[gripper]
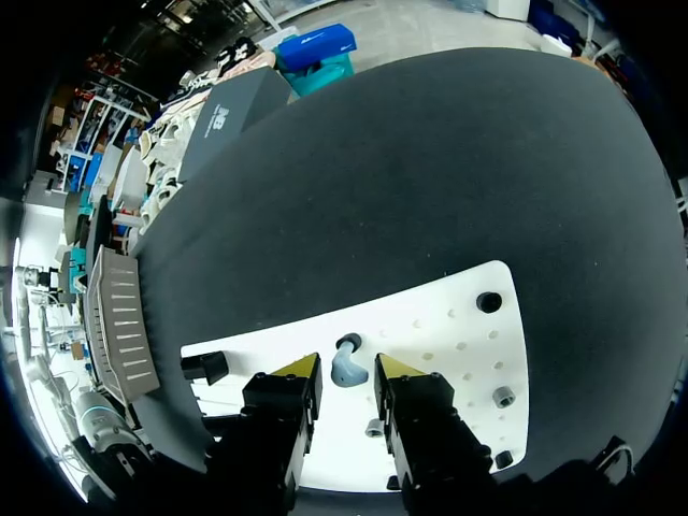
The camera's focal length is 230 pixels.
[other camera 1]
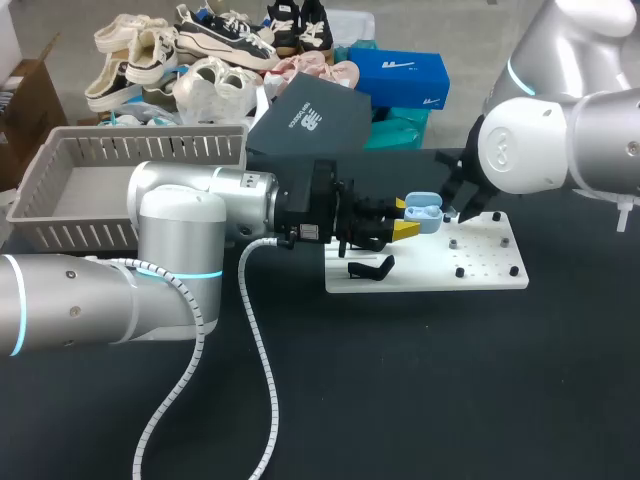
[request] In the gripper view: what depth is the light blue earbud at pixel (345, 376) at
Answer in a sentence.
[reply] Measured from the camera, the light blue earbud at pixel (345, 376) is 91 millimeters away.
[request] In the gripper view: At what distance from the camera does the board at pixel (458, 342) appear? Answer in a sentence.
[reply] The board at pixel (458, 342) has a depth from the camera of 110 millimeters.
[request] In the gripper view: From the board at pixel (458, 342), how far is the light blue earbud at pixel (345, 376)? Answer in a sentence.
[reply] Measured point to point, the board at pixel (458, 342) and the light blue earbud at pixel (345, 376) are 65 millimeters apart.
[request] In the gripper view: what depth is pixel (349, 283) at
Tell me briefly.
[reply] The depth of pixel (349, 283) is 140 millimeters.
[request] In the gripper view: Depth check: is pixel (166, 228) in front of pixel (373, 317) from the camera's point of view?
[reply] no
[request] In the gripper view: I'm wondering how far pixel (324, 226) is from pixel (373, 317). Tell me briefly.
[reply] The Euclidean distance from pixel (373, 317) to pixel (324, 226) measures 67 millimeters.
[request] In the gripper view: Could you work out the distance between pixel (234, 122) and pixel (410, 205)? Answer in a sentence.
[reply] Taking depth into account, pixel (234, 122) and pixel (410, 205) are 471 millimeters apart.
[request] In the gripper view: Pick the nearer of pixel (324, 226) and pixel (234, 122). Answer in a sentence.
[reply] Between pixel (234, 122) and pixel (324, 226), the nearer to the camera turns out to be pixel (324, 226).
